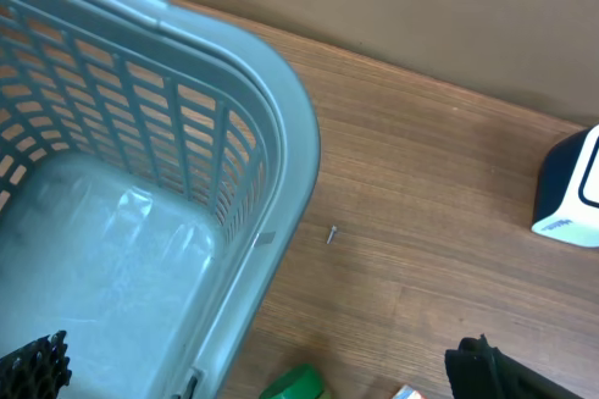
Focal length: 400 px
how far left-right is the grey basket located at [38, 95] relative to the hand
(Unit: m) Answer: left by 0.186 m
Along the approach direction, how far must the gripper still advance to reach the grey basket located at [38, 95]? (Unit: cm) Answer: about 27.7 cm
